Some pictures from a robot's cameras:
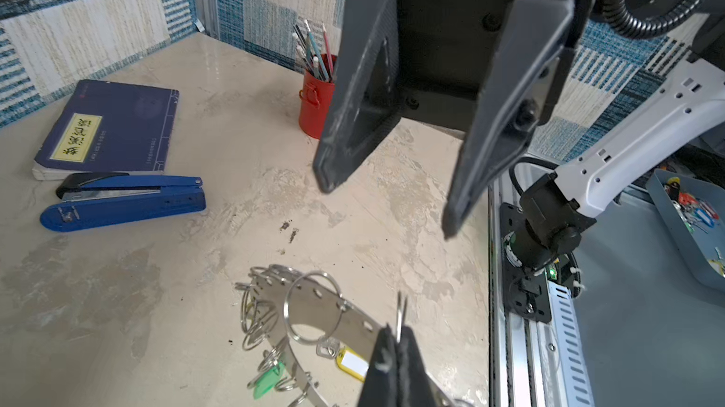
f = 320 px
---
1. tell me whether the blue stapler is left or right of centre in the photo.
Left.
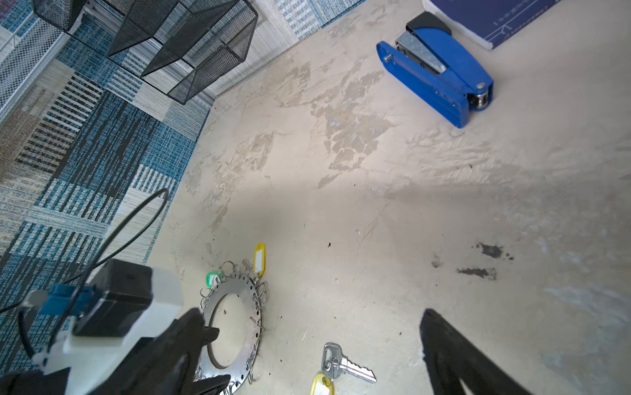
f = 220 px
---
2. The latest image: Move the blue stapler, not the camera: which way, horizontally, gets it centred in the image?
Left.
